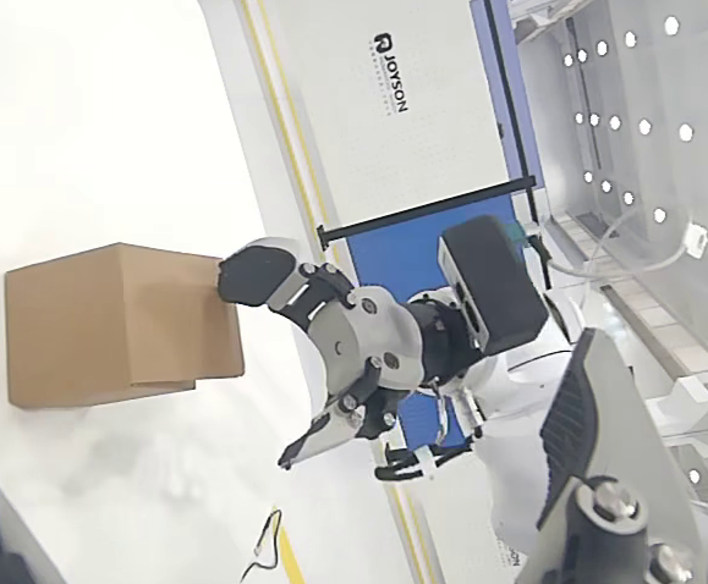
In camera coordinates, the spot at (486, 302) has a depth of 30.1 centimeters.
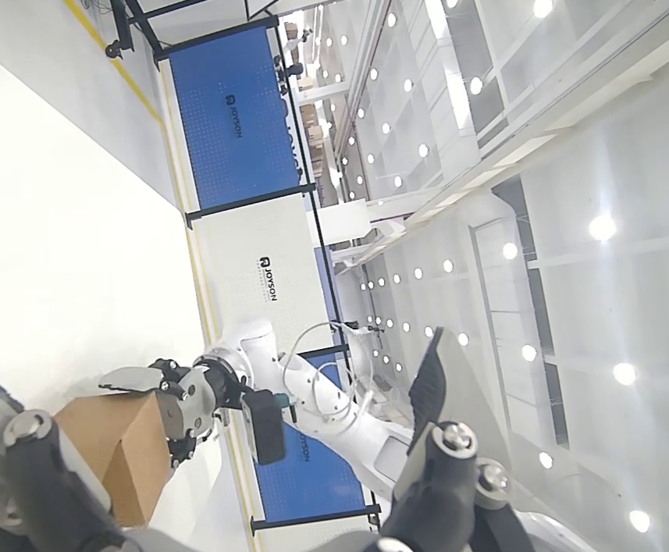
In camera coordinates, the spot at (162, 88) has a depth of 316.9 centimeters.
